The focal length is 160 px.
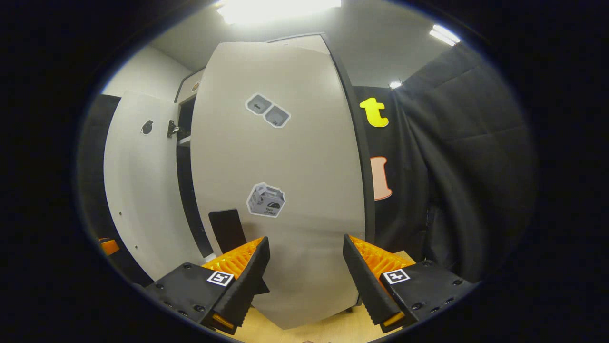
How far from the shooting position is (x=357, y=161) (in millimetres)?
245

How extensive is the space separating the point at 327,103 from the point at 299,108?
0.172 ft

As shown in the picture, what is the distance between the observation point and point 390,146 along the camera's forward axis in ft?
3.124

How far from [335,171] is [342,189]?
3.6 cm

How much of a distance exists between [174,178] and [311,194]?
41.2 centimetres

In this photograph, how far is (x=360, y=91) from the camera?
1021 mm

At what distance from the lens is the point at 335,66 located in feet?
0.806

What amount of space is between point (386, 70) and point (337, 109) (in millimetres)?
1371

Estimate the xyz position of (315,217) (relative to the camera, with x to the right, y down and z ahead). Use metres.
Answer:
(0.017, 0.081, 0.245)

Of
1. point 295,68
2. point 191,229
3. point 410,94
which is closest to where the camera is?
point 295,68

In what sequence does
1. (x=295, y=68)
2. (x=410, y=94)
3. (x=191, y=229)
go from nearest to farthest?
(x=295, y=68)
(x=191, y=229)
(x=410, y=94)

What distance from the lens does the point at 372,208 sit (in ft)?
0.821

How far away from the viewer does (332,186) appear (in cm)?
24.5

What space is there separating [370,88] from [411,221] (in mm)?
1237

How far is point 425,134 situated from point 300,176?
1005 millimetres

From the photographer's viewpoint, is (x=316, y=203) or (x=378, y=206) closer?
(x=316, y=203)

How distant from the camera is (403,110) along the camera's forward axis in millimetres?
929

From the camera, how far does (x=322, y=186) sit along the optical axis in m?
0.245

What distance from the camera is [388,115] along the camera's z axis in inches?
38.67

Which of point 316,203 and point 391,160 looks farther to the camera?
point 391,160

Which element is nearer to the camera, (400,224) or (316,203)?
(316,203)

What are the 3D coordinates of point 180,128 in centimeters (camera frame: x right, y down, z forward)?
(-44.2, -18.6, 37.7)

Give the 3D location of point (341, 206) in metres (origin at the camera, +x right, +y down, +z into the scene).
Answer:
(0.061, 0.059, 0.246)
